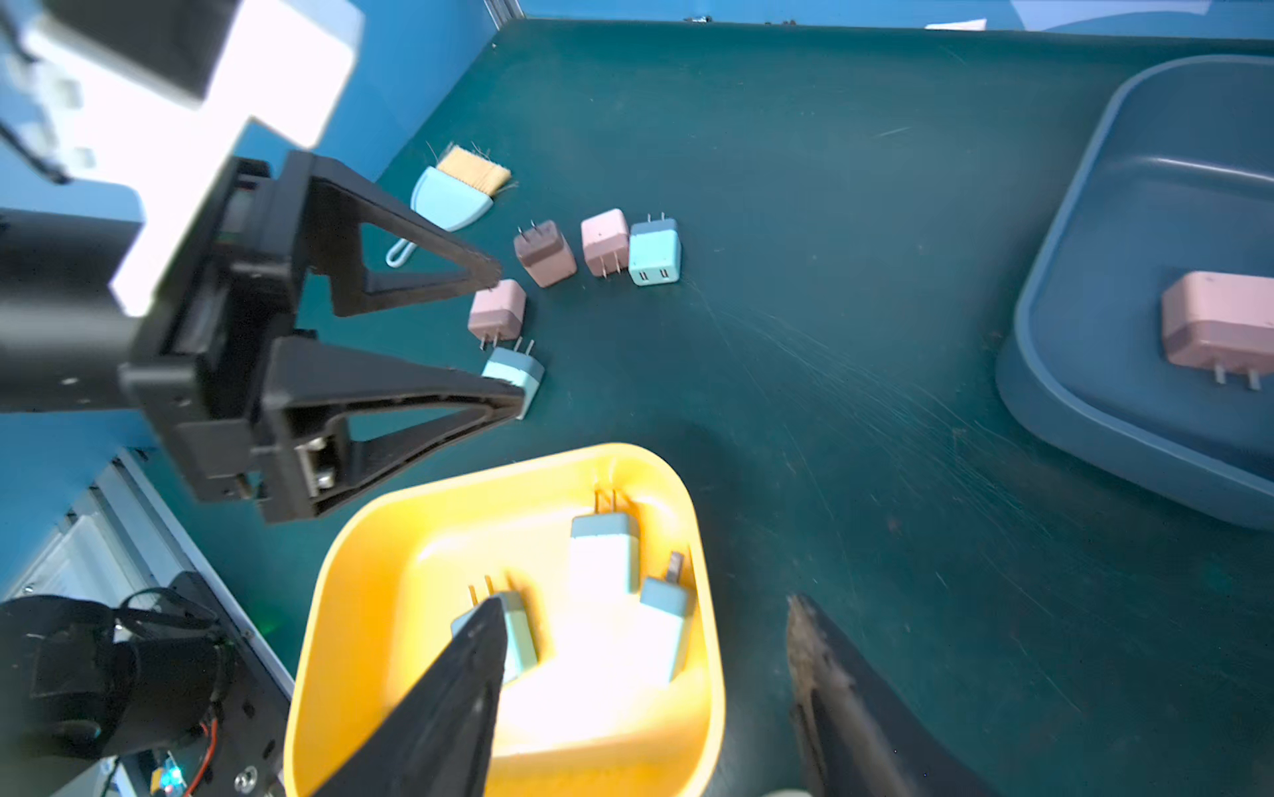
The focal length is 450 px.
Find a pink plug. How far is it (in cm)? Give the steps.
Location: (497, 311)
Edges: (469, 328), (525, 301)
Span in the image = sqrt((525 - 469)^2 + (328 - 301)^2) = 62 px
Physical span ≈ 5.5 cm
Depth = focal length * physical span / span in the image = 450 * 5.5 / 62 = 39.9 cm
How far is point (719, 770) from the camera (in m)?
0.24
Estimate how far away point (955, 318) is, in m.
0.31
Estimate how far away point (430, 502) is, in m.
0.30
